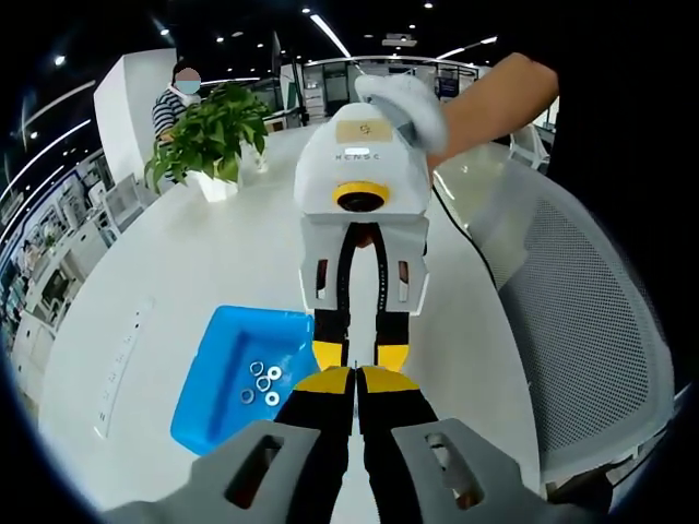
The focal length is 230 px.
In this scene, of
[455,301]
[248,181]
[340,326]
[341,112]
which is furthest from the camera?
[248,181]

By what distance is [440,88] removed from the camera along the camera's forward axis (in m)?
4.187

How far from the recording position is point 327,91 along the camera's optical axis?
479.3 centimetres

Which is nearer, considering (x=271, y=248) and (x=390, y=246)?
(x=390, y=246)

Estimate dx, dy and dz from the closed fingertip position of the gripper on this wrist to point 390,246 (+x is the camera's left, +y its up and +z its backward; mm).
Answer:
(-20, 69, -34)

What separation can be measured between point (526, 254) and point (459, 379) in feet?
0.698

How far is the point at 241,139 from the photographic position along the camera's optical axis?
498 millimetres

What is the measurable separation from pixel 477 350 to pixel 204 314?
0.369 metres

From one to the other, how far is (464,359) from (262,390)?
0.220 m

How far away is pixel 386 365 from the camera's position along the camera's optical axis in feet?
0.462

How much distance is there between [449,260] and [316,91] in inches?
252.32

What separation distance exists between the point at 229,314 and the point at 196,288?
0.160m

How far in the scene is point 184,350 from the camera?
0.784 feet

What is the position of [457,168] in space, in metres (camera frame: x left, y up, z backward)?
(-1.433, 1.309, -2.804)

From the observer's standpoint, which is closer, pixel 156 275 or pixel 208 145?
pixel 156 275

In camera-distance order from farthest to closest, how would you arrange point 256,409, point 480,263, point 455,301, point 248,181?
point 248,181 → point 480,263 → point 455,301 → point 256,409

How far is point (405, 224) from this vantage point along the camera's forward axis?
0.486 feet

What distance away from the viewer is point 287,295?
0.307 meters

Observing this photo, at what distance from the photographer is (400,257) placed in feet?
0.488

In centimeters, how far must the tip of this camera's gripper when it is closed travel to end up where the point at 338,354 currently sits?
3.3

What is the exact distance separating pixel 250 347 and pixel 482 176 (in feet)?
10.759

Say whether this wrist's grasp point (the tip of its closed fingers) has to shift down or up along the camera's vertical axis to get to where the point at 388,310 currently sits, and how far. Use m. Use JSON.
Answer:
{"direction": "up", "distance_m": 0.028}

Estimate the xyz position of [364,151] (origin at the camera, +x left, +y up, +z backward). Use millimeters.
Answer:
(-4, 46, -88)

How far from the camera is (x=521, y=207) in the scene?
11.48 inches

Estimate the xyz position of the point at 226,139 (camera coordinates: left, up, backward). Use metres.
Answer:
(0.312, 0.302, -0.443)

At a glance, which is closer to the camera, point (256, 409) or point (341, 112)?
point (341, 112)

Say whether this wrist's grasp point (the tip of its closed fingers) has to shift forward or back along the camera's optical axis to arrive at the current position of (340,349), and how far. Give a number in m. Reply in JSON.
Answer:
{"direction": "forward", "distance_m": 0.029}
